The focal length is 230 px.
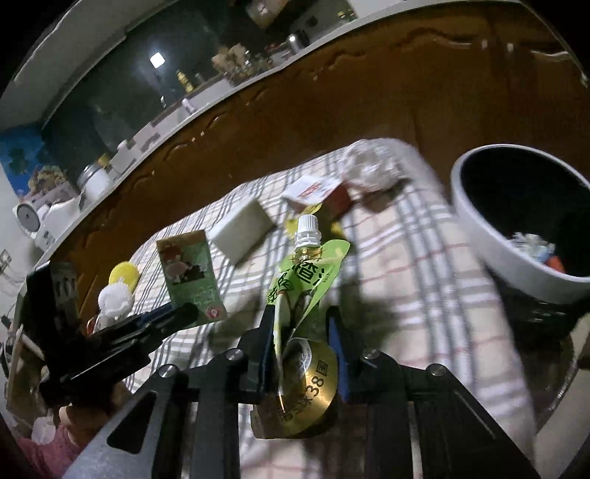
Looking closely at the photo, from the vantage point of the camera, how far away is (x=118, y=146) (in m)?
1.25

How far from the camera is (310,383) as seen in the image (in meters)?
0.08

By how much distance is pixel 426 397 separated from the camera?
58mm

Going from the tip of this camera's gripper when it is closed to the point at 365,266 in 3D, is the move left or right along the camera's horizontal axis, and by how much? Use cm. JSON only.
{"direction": "right", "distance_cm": 5.7}

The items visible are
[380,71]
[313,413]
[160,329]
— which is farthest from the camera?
[380,71]

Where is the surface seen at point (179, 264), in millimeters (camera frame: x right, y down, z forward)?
(-99, 11, 170)

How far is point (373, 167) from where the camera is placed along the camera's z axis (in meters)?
0.21

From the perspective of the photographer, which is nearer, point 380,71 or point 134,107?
point 380,71

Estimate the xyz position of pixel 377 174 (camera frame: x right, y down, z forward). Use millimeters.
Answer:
(79, -77, 209)

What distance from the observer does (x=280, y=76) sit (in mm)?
1135

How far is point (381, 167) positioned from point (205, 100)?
1781mm

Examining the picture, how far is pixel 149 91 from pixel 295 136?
1.38m

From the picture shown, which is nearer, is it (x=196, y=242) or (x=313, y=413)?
(x=313, y=413)

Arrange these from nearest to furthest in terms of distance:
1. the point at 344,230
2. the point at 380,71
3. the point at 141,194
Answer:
1. the point at 344,230
2. the point at 380,71
3. the point at 141,194

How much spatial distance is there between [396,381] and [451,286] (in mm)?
98

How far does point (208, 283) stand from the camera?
7.24 inches

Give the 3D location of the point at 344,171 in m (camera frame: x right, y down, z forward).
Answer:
(0.047, -0.082, 0.222)

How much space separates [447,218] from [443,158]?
0.68 m

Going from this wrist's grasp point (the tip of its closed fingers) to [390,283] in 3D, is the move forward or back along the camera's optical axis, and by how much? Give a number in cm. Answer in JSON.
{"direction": "forward", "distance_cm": 3.8}

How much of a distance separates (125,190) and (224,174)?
67.6cm

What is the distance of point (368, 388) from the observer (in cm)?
6.3

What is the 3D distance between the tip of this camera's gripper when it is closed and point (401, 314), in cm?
7.4

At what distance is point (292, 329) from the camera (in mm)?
109

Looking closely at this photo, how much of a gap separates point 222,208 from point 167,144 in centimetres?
107.3

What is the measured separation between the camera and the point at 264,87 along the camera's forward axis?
1144 millimetres

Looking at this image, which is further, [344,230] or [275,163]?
[275,163]

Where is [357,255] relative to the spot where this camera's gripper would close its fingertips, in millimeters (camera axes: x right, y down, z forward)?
(53, -32, 74)
